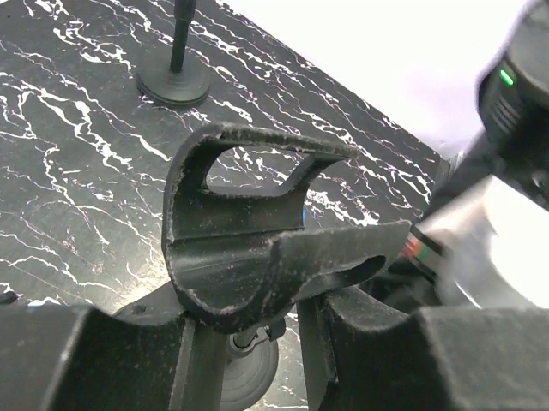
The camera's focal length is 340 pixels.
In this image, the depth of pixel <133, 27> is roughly 52 centimetres.
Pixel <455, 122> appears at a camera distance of 63 centimetres.
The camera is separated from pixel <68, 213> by 38 centimetres.
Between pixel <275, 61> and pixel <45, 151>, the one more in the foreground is pixel <45, 151>.
